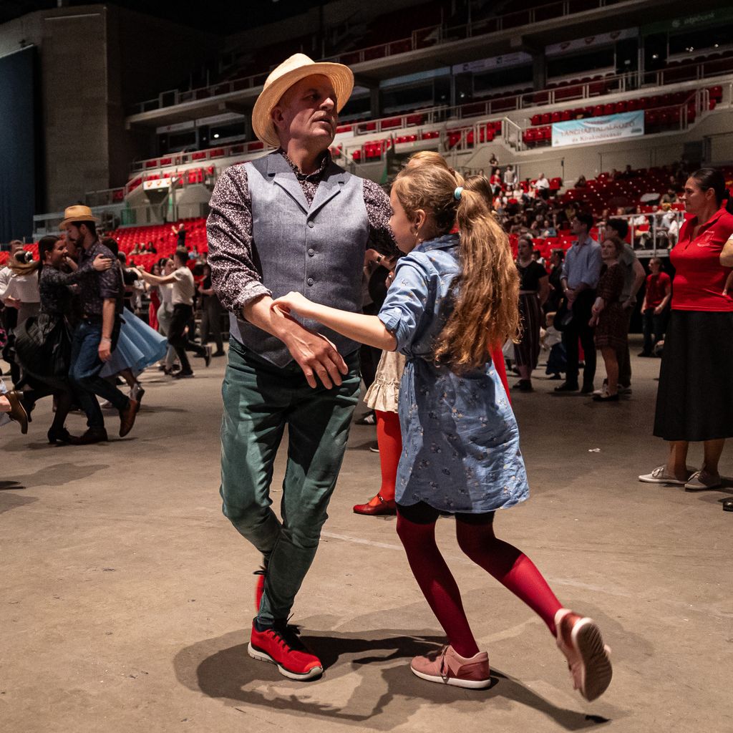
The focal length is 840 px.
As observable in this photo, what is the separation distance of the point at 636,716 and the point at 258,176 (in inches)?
67.4

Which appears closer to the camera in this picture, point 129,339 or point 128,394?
point 129,339

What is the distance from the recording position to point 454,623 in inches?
88.9

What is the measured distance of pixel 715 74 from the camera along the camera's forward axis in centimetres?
1964

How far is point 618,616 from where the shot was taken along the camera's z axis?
8.97 ft

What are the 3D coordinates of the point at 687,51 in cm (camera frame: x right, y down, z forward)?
(924, -905, 2403)

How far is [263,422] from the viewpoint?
2330mm

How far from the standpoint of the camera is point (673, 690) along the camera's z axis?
7.25ft

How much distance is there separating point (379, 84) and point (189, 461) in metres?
26.9

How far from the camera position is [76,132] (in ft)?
105

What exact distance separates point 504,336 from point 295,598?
1315 mm

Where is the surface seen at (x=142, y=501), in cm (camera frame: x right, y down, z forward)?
(-116, 70, 433)

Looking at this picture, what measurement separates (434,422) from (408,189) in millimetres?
616

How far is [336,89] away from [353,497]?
241 cm

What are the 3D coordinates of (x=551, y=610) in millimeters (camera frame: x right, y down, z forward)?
(464, 611, 2094)

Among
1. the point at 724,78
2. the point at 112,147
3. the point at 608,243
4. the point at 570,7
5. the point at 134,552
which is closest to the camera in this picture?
the point at 134,552

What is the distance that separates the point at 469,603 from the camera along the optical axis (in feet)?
9.39

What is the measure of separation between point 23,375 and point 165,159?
26.8m

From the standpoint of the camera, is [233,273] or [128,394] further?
[128,394]

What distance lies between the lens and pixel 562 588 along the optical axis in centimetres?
298

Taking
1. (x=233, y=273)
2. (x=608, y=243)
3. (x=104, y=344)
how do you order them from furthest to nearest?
(x=608, y=243), (x=104, y=344), (x=233, y=273)

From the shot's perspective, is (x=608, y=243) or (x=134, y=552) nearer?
(x=134, y=552)

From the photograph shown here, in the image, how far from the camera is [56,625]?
2.69 m
